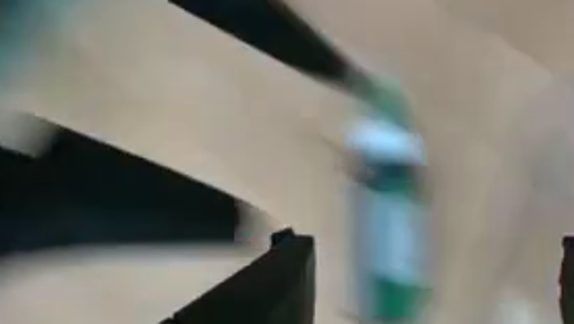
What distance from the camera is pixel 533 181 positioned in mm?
315

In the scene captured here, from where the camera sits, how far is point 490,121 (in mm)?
325

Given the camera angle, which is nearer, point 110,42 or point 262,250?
point 262,250

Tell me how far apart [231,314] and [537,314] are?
271mm

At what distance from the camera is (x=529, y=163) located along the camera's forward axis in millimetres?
316

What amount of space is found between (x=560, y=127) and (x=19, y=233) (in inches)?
9.79

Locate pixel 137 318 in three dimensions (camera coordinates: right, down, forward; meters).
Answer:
(-0.081, 0.087, 0.387)

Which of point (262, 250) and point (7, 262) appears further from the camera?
point (262, 250)

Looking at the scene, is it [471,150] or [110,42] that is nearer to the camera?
[471,150]

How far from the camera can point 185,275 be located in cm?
37.8

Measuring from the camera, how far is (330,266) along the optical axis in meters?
0.349

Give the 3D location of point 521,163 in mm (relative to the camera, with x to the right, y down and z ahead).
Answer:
(115, 1, 317)

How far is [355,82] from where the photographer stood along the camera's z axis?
0.351 meters

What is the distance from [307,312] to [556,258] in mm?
247

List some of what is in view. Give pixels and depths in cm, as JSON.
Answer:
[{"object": "small green-and-white bottle", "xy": [388, 217], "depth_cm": 34.0}]

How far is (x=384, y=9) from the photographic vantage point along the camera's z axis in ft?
1.145

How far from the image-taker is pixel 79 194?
0.530ft

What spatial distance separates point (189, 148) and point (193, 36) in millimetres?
64
